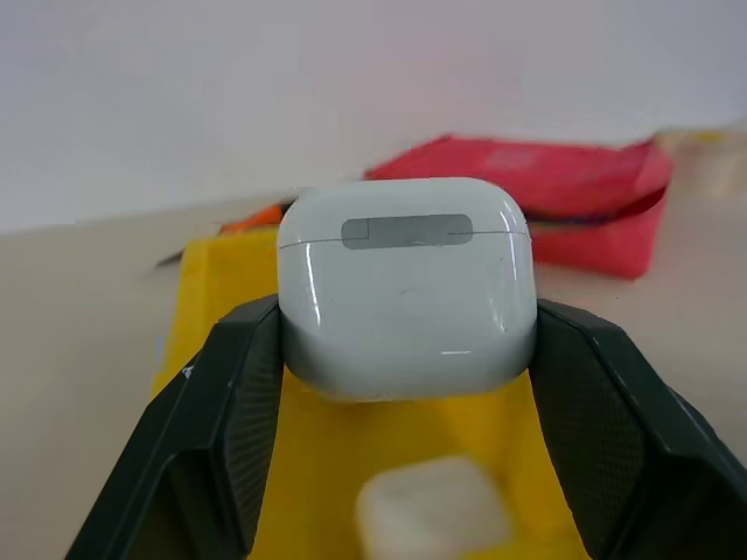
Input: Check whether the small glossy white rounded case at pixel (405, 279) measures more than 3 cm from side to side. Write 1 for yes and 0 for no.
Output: 1
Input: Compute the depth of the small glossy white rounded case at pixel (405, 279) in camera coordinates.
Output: 9.0 cm
